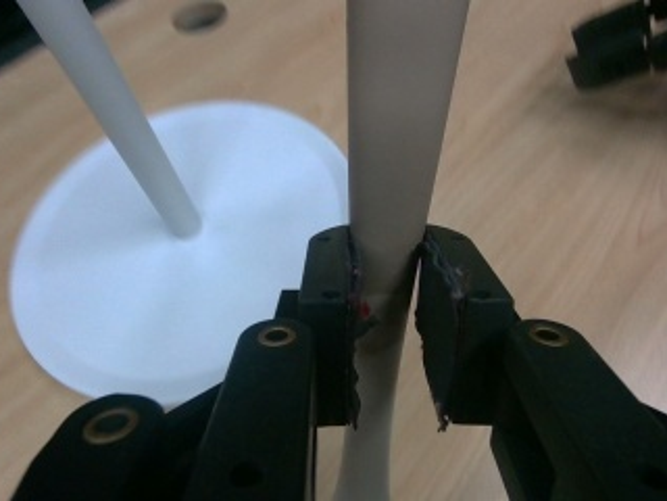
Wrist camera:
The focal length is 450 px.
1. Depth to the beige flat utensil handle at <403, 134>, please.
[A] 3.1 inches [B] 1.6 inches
A
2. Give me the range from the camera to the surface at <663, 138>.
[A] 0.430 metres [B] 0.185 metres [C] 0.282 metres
C
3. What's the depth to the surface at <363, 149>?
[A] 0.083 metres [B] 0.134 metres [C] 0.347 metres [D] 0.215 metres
A
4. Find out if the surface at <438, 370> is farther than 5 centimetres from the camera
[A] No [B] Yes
B
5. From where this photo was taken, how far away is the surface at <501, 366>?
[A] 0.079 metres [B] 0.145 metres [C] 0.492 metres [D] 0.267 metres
A
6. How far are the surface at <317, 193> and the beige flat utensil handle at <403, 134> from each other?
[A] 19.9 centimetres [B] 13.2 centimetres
A
